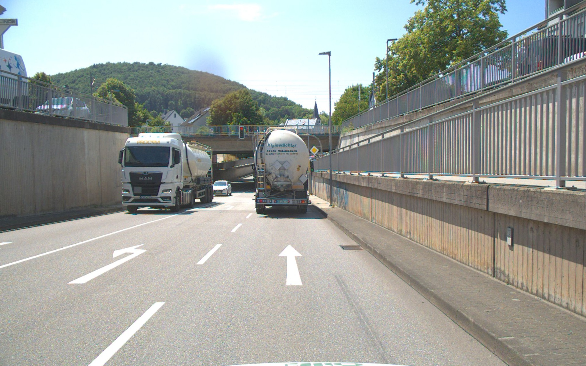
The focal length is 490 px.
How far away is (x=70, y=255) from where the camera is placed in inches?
398

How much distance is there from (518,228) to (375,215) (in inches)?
393

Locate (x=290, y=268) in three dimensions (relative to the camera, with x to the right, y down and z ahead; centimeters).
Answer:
(-13, 151, 880)

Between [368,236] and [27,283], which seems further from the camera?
[368,236]

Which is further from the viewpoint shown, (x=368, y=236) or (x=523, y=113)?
(x=368, y=236)

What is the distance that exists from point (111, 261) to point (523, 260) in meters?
7.15

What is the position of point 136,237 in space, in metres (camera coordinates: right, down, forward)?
(-4.39, 1.50, 13.38)

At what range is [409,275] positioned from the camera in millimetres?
7833

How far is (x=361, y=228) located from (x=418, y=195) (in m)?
4.18

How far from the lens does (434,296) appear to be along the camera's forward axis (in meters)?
6.49

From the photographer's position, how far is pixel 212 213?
2428cm

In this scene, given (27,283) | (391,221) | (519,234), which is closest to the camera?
(519,234)

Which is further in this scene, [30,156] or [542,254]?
[30,156]

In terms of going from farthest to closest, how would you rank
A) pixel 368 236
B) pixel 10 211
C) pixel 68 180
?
1. pixel 68 180
2. pixel 10 211
3. pixel 368 236

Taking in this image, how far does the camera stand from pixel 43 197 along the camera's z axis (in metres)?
19.7

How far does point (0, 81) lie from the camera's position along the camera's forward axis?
17.9 metres

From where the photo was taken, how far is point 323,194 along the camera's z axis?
36844 mm

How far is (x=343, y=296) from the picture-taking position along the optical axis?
6725mm

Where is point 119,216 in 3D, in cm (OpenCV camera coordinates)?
(-791, 154, 2185)

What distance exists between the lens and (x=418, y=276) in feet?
24.2

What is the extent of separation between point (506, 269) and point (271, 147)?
1559 centimetres

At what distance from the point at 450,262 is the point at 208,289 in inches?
160

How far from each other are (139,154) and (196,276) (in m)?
18.9
